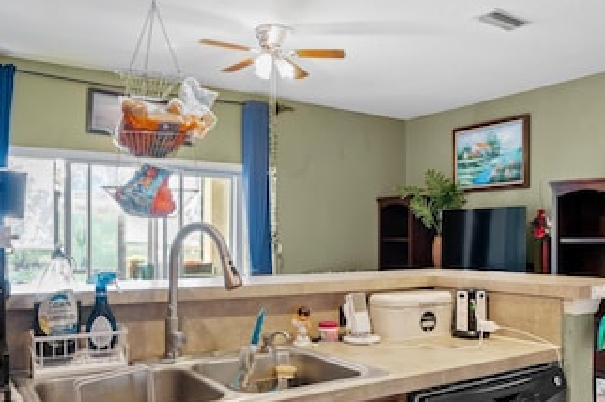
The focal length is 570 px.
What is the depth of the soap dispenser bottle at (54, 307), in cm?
151.6
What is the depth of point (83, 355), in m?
1.508
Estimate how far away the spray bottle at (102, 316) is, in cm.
157.4
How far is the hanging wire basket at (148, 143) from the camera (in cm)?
196.7
